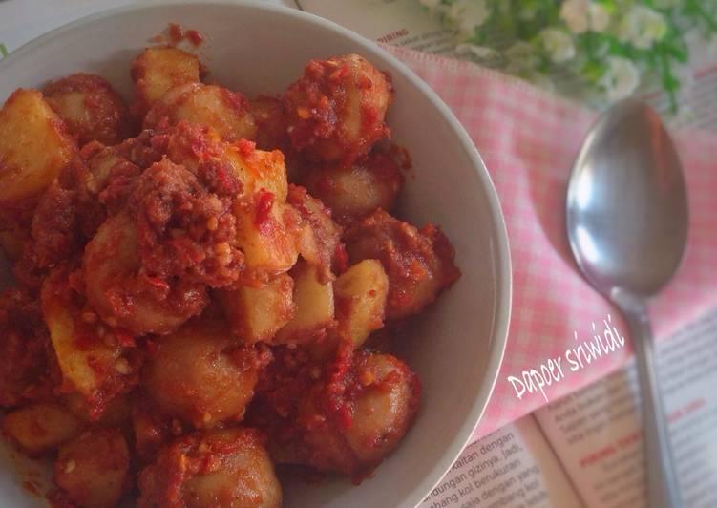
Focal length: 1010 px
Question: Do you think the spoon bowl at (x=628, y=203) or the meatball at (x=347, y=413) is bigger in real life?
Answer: spoon bowl

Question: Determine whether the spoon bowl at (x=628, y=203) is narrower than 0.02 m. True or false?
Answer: False.

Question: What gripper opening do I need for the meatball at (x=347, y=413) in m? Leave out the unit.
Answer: 0.026

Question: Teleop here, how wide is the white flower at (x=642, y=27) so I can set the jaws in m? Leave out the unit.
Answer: 0.017

